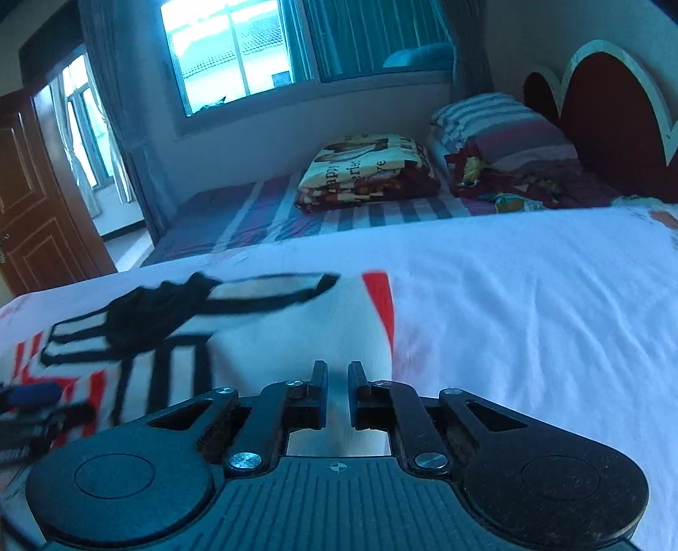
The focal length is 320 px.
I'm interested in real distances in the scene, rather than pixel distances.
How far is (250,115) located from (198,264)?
58.15 inches

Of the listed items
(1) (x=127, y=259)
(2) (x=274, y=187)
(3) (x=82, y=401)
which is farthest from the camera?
(1) (x=127, y=259)

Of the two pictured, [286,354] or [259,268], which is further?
[259,268]

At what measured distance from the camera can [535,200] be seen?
89.2 cm

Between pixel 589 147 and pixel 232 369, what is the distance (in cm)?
149.0

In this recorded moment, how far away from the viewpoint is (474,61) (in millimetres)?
1229

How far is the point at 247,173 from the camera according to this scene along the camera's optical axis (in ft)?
5.292

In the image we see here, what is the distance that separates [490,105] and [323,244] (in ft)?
4.210

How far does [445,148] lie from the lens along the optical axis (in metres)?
1.206

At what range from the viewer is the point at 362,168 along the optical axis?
1026 mm

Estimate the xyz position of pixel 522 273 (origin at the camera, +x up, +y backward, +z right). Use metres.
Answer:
(0.018, -0.253, 0.163)

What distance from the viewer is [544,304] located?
217 mm

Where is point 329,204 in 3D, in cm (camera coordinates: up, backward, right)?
(31.6, -108.8, -4.9)

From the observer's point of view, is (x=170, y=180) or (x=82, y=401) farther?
(x=170, y=180)

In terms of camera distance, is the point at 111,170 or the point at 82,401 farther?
the point at 111,170

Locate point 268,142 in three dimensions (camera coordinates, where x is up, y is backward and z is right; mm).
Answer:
(823, -1539, -402)

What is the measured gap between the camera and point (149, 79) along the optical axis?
1.217m

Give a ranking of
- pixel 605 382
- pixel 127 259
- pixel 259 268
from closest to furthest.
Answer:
pixel 605 382, pixel 259 268, pixel 127 259

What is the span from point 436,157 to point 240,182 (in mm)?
1059

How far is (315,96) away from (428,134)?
64.0cm

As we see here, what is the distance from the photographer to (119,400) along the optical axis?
7.36 inches

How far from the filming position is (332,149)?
4.413ft

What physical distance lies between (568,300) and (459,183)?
0.957 meters
